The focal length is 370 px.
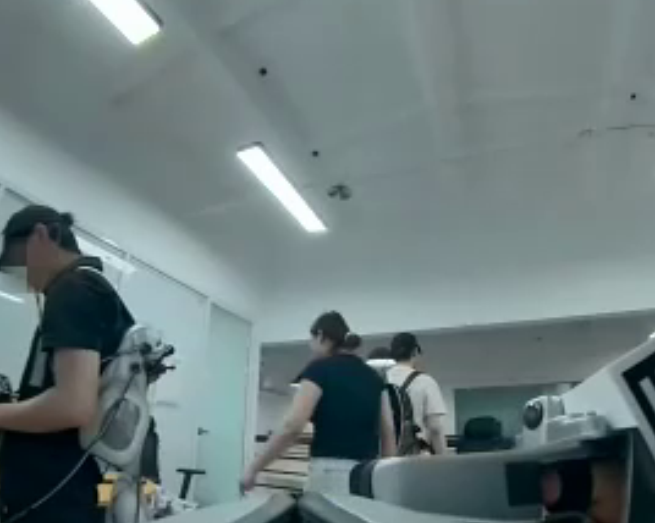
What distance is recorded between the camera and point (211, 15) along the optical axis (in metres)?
2.412

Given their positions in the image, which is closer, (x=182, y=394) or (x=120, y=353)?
(x=120, y=353)

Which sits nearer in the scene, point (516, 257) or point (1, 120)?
point (1, 120)

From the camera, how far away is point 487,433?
2.815m

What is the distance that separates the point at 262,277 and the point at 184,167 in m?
1.807

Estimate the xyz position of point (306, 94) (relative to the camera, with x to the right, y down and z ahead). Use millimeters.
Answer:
(-163, -1482, 3157)

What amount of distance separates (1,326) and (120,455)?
69.47 inches

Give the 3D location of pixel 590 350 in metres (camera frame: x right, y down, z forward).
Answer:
(4.792, 1.462, 5.865)

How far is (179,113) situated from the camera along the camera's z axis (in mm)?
3061

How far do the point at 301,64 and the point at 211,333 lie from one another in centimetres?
265.6

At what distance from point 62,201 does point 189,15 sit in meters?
1.602

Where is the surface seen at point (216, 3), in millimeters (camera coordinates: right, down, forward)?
(-739, -1869, 2329)

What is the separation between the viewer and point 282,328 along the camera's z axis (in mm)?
4526

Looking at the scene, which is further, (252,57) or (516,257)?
(516,257)

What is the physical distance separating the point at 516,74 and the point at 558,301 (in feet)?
7.576

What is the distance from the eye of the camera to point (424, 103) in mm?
3248

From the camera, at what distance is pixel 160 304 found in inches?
118.14

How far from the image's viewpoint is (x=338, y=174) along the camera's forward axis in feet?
13.466

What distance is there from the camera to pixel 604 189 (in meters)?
3.923

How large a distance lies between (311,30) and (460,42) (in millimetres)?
1145

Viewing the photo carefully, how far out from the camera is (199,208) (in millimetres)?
3800

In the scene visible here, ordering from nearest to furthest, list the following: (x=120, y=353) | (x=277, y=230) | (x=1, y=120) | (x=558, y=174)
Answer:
(x=120, y=353), (x=1, y=120), (x=558, y=174), (x=277, y=230)

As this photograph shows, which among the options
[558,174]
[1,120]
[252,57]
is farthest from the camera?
[558,174]
